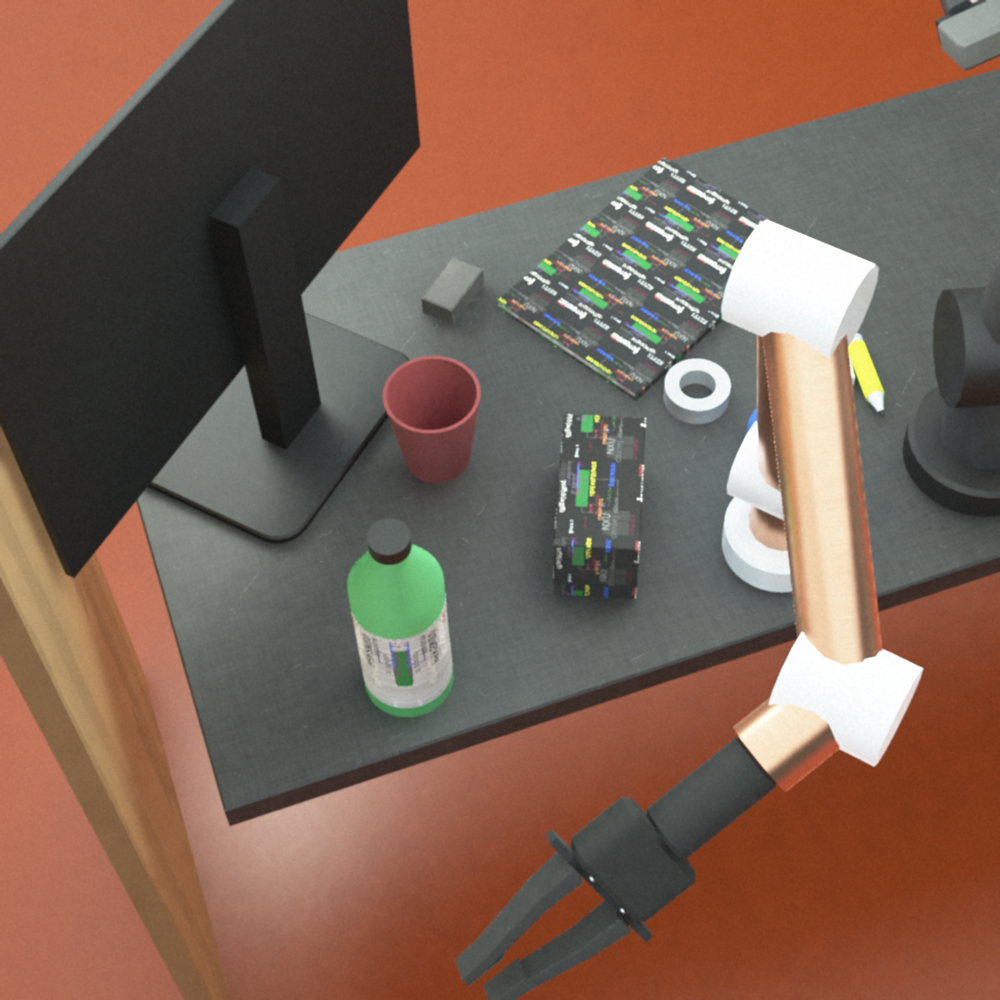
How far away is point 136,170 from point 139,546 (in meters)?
1.08

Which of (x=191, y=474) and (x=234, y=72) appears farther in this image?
(x=191, y=474)

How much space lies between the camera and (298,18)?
4.146 ft

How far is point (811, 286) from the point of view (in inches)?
41.64

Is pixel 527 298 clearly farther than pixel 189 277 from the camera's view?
Yes

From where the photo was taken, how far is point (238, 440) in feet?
4.86

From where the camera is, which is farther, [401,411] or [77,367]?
[401,411]

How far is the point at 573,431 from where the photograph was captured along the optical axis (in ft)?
4.58

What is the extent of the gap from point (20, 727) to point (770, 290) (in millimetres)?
1278

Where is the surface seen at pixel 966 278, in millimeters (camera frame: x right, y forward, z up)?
(421, 1574, 200)

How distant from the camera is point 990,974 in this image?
184.4cm

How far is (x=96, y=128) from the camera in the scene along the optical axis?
260.9cm

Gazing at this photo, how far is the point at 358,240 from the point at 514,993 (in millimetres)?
1517

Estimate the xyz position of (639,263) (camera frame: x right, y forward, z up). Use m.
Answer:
(0.127, 1.582, 0.215)

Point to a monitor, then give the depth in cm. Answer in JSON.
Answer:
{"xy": [208, 278], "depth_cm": 129.5}

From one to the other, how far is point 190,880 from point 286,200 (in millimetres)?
765

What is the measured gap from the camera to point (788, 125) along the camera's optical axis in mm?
2572

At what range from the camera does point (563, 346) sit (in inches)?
60.46

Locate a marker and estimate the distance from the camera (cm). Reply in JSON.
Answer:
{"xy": [866, 373], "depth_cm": 149.6}
